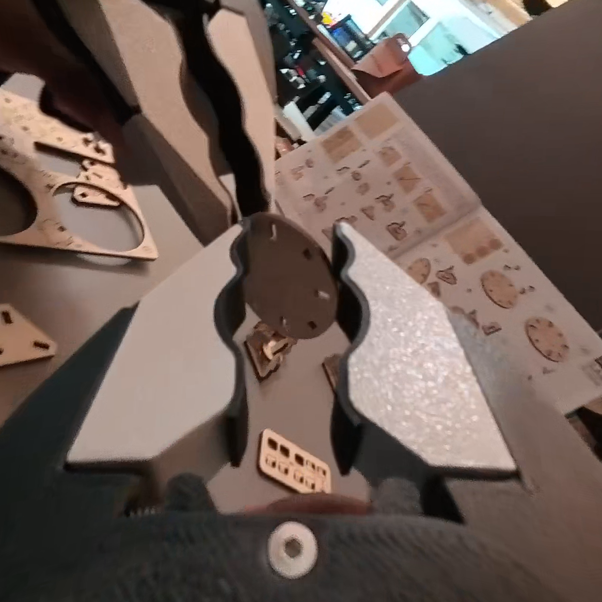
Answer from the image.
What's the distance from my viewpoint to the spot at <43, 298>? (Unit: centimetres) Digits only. 18.8
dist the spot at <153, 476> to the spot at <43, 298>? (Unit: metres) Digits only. 0.159
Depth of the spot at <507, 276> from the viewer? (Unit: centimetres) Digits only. 36.5
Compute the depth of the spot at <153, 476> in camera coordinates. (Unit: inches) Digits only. 2.6
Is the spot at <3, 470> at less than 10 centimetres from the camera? Yes.
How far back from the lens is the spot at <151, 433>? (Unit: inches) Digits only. 2.7
